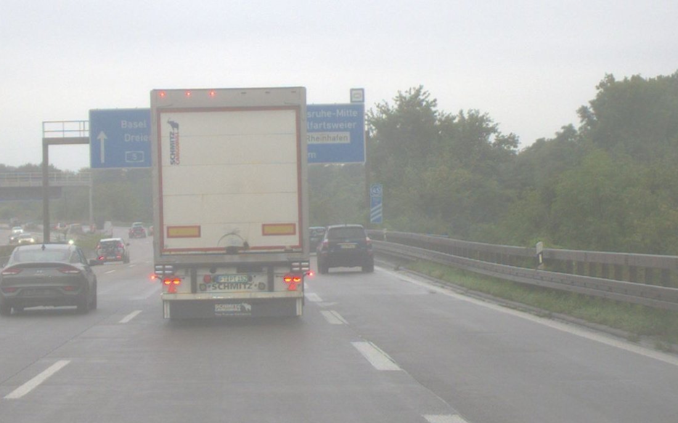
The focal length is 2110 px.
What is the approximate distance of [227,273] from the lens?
34.2m

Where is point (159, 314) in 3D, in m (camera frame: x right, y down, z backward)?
(-2.90, 1.66, -34.10)

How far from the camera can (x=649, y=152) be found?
216 feet

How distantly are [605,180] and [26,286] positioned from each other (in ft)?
95.0

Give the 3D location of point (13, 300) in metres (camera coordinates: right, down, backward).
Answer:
(-6.28, 1.70, -40.57)

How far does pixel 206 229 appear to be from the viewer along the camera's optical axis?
3416cm

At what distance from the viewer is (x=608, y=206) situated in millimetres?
65042

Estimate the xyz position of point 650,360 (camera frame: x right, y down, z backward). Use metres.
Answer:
(3.67, 1.75, -24.99)

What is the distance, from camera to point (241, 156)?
34187mm

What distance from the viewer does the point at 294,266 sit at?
34233 mm

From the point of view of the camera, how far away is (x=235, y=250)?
3419 cm

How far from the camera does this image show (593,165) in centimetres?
6635

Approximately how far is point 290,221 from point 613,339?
671cm

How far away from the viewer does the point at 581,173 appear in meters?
76.8

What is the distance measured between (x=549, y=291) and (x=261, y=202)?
10277mm
